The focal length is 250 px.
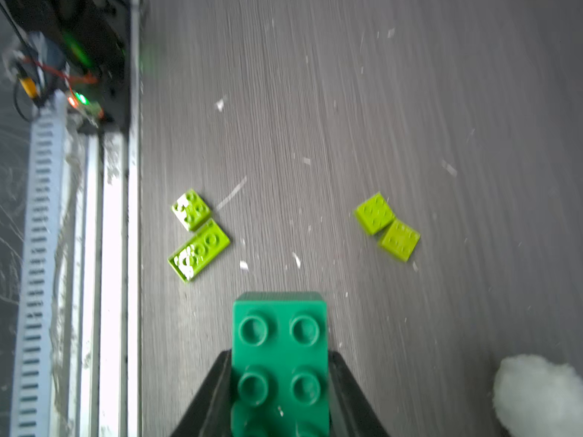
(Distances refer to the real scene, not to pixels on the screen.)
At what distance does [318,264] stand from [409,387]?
152mm

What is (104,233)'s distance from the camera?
28.6 centimetres

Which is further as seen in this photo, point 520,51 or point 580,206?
point 520,51

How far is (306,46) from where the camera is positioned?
339 mm

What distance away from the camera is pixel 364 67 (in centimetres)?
33.5

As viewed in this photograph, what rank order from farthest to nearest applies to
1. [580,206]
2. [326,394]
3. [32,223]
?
[580,206], [32,223], [326,394]

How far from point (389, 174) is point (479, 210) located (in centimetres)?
11.4

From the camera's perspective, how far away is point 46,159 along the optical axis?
0.298 m

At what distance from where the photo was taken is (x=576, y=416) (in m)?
0.206

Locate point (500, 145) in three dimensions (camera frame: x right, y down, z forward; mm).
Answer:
(261, -85, 321)

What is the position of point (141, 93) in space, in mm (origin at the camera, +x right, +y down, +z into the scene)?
(-195, -151, 321)

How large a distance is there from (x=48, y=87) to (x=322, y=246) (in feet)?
1.273

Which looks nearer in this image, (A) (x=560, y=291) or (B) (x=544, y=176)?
(A) (x=560, y=291)

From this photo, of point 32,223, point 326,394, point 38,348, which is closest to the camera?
point 326,394

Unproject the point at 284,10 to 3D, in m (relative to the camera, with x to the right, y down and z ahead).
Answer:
(-0.010, -0.269, 0.349)

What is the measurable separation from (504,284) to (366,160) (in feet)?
0.668

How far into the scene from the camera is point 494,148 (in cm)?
32.0

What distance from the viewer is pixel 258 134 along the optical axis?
0.314m

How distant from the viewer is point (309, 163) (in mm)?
309

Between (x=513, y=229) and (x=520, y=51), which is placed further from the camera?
(x=520, y=51)

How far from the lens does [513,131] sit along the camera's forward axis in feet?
1.067

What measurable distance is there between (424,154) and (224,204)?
0.831 ft

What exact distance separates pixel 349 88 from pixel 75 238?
0.375 m
